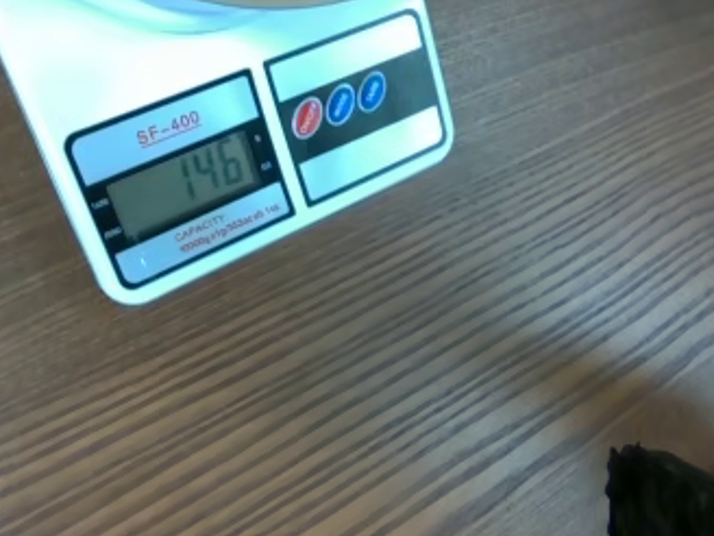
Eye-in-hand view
Need the farther of point x=549, y=484 and point x=72, y=260 from the camera. -> point x=549, y=484
I'd like the distance from the camera to the scale near x=236, y=162. I need it in m. -> 0.243
depth of point x=645, y=321 relative to point x=514, y=197, how much more
I need it in m. -> 0.051
How far away does point x=451, y=140 sit from the point where this was shot? I need it in m. -> 0.291
depth from camera for point x=5, y=51
I need it in m. -> 0.200
